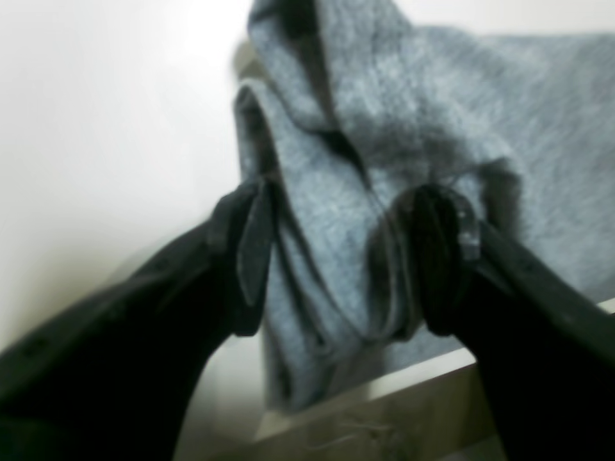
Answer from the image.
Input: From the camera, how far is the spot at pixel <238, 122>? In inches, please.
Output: 4.4 in
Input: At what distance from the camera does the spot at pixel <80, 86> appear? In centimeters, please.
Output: 10.0 cm
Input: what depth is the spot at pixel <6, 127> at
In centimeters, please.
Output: 9.9 cm
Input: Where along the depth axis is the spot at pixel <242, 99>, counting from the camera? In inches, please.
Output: 4.3 in
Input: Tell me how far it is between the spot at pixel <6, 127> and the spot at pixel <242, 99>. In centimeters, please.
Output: 6.1 cm
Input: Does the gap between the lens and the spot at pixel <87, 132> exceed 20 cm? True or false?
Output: False
